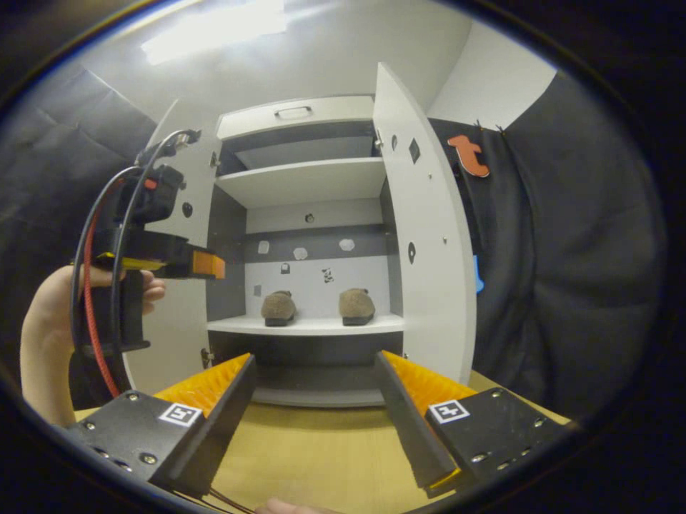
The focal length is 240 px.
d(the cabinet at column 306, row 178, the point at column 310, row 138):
177 millimetres
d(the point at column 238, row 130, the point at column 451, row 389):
796 millimetres
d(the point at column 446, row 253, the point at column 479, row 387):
688 millimetres
